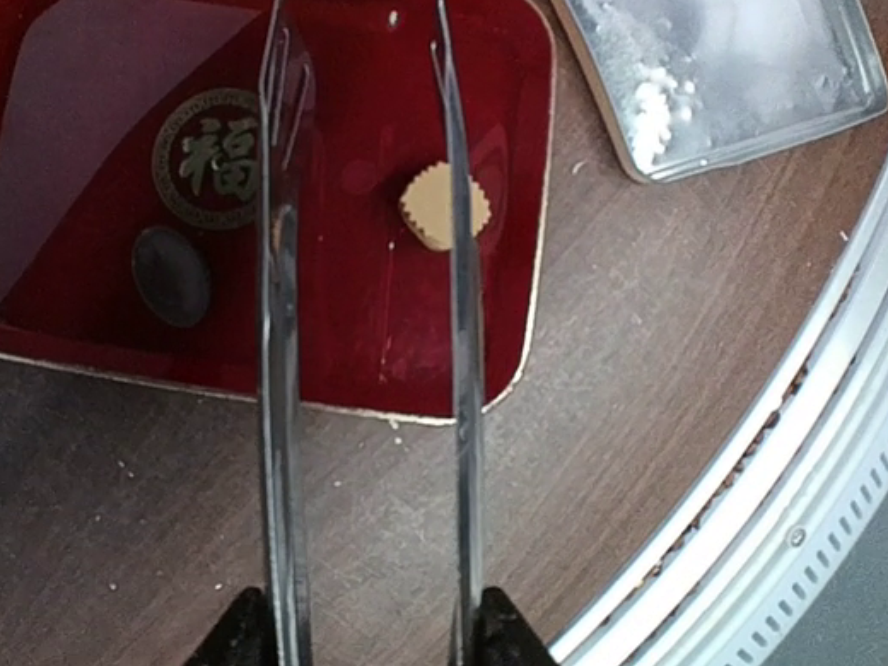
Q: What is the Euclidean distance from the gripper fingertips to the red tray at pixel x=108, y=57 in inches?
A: 8.7
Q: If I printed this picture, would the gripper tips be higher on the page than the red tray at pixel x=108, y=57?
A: no
